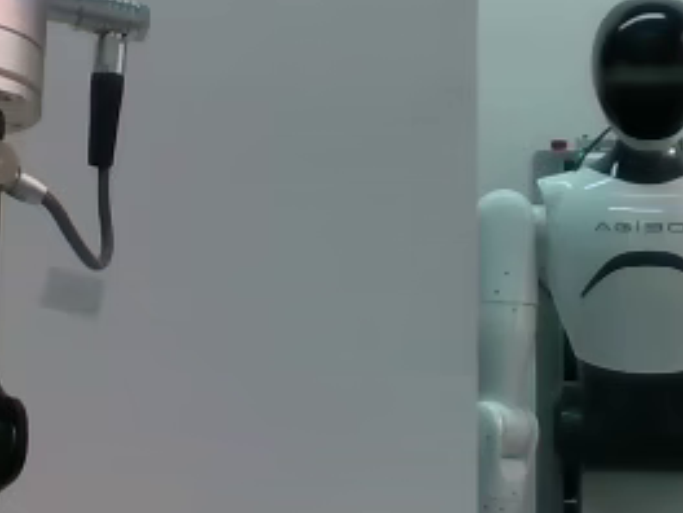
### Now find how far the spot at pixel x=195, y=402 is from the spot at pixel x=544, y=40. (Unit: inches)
Roughly 75.6 in

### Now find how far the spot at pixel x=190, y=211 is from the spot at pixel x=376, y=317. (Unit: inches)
Roughly 4.1 in

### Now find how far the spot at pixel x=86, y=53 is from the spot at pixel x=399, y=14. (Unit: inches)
Roughly 6.1 in

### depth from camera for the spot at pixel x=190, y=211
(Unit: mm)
Roughly 769 mm

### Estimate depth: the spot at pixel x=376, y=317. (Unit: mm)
Roughly 763 mm

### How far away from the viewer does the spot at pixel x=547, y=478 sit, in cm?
Roughly 238.9 cm

